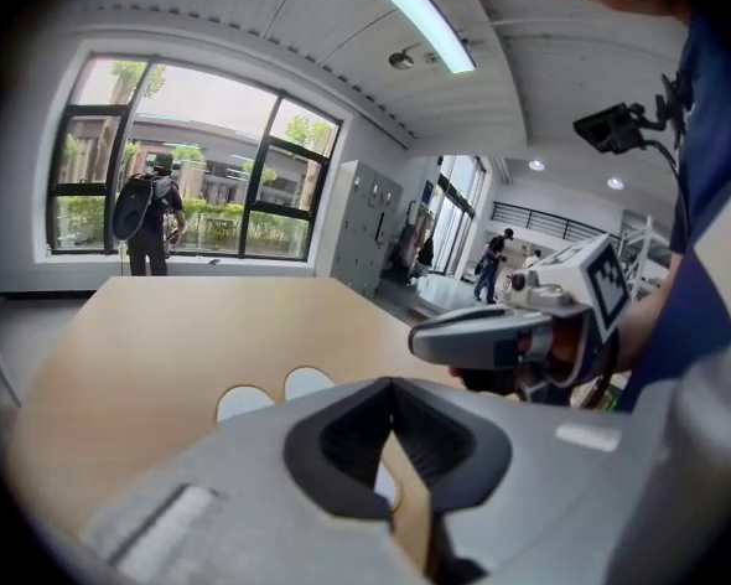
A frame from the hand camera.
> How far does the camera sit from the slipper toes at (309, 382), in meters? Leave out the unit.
0.313
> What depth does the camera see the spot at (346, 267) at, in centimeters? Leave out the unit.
238.7
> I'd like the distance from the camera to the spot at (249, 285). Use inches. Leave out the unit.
26.7
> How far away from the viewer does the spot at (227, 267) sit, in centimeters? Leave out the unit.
184.0
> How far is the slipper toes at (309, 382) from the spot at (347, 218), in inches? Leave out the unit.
81.7
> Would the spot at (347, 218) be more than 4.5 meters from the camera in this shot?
Nope
